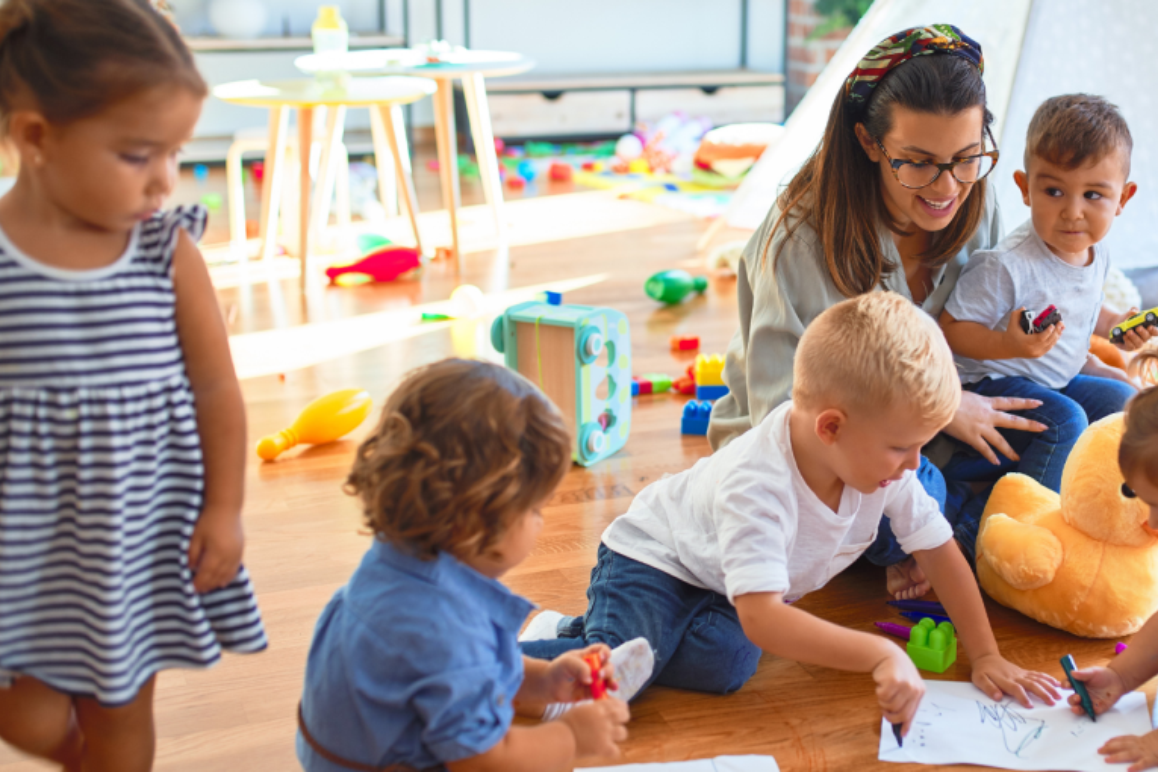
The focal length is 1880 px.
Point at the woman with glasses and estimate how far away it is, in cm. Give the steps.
Position in the image: (881, 242)
Edges: (892, 591), (898, 35)
Size in pixels = √((898 - 892)² + (591 - 35)²) = 556 px
Actual size ≈ 74.3 cm
Depth = focal length · actual size / size in pixels = 1880 · 74.3 / 556 = 251.2 cm
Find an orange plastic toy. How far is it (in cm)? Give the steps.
Position in the image: (320, 421)
Edges: (259, 454), (371, 397)
Size in pixels = √((371 - 259)² + (454 - 397)²) = 126 px
Actual size ≈ 20.2 cm
Depth = focal length · actual size / size in pixels = 1880 · 20.2 / 126 = 301.4 cm
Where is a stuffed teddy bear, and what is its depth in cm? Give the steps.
Position in the image: (1073, 545)
Edges: (1072, 447), (1108, 636)
Size in pixels = √((1108 - 1072)² + (636 - 447)²) = 192 px
Actual size ≈ 24.2 cm
Depth = focal length · actual size / size in pixels = 1880 · 24.2 / 192 = 237.0 cm
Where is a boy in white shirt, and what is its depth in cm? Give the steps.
Position in the image: (798, 526)
Edges: (627, 684), (958, 391)
Size in pixels = √((958 - 627)² + (684 - 391)²) = 442 px
Actual size ≈ 50.4 cm
Depth = focal length · actual size / size in pixels = 1880 · 50.4 / 442 = 214.4 cm
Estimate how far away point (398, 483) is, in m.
1.758
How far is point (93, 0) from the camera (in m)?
1.696
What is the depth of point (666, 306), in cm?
397.1
